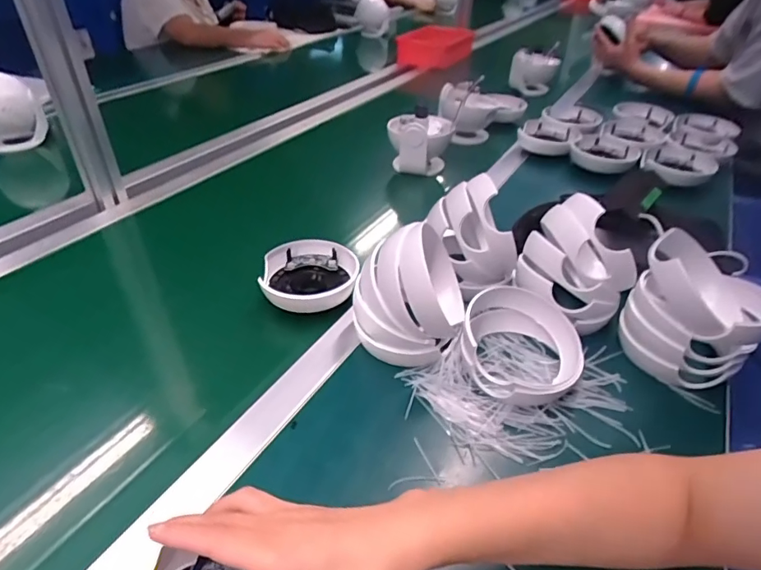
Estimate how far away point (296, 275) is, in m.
0.563
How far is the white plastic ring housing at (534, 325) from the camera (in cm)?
48.6
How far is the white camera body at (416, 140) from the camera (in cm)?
86.2
